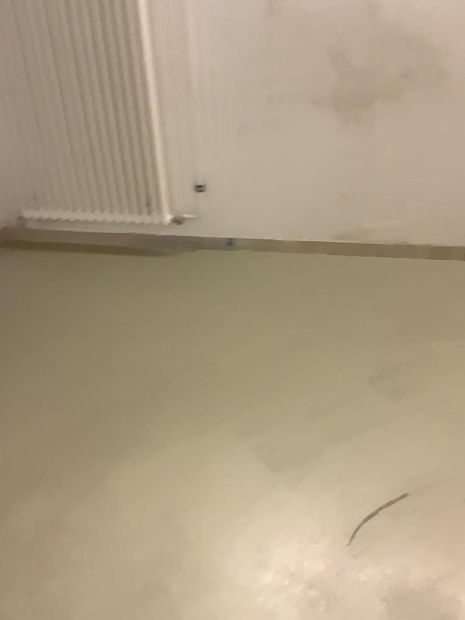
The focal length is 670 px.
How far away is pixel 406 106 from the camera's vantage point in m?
2.72

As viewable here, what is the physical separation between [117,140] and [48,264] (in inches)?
27.2

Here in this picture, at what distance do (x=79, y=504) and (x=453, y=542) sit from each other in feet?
3.38

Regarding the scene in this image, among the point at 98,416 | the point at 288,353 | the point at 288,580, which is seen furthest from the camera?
the point at 288,353

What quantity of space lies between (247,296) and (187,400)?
703 millimetres

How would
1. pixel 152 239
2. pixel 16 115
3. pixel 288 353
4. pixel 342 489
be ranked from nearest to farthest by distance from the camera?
pixel 342 489 < pixel 288 353 < pixel 16 115 < pixel 152 239

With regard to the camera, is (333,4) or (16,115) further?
(16,115)

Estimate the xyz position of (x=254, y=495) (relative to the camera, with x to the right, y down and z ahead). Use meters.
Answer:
(0.06, 0.53, 1.93)

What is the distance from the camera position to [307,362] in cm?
246

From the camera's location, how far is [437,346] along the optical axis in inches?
98.1

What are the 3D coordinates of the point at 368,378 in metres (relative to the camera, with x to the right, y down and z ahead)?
(0.48, 0.24, 2.36)

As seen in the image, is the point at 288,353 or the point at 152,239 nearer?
the point at 288,353

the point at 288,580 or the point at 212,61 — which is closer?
the point at 288,580

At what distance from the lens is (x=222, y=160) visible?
2.99 metres

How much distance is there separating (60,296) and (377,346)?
138 cm

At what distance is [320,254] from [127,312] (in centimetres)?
95

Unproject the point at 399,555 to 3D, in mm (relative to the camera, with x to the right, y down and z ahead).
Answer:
(432, 635, 1723)

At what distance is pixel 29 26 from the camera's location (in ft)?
9.03

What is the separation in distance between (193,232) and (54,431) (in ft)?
4.34

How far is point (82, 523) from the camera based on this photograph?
1866 millimetres

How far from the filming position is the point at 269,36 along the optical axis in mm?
2677

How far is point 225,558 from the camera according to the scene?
175 centimetres

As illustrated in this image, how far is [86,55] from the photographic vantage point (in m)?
2.78
